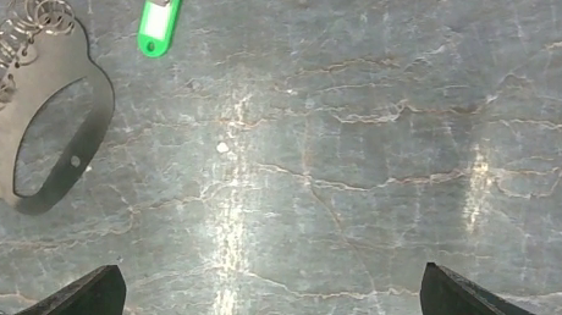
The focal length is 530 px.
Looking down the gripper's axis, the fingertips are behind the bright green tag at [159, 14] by 8.5 inches.
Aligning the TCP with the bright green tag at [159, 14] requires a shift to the left.
